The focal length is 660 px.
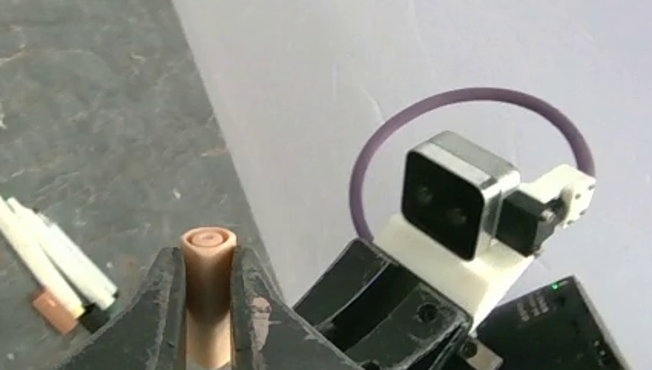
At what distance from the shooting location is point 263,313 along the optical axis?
104 millimetres

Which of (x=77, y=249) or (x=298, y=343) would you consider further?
(x=77, y=249)

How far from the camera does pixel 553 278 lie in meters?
0.67

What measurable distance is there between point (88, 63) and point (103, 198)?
0.13 metres

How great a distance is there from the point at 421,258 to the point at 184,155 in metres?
0.39

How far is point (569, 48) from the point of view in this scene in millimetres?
678

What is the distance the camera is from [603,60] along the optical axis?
0.67 m

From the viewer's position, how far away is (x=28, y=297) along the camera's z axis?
0.38 metres

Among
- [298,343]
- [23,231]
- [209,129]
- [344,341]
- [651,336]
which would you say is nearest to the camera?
[298,343]

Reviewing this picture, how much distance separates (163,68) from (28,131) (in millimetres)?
260

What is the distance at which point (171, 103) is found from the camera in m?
0.66

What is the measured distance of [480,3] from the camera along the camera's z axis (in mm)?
706

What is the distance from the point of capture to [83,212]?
0.46m

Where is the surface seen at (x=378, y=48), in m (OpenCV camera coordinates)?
(0.053, -0.148, 0.738)

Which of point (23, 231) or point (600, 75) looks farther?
point (600, 75)

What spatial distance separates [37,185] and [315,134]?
14.90 inches

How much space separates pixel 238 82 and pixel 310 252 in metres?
0.22

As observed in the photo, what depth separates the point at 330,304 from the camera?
10.88 inches

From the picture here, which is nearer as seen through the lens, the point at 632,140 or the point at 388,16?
the point at 632,140

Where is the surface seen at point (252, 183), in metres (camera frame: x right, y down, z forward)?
(-0.088, -0.002, 0.772)

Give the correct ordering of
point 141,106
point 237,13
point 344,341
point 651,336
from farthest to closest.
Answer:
1. point 237,13
2. point 651,336
3. point 141,106
4. point 344,341

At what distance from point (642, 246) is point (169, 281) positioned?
2.030ft

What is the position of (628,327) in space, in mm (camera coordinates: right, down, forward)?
(269, 130, 651)
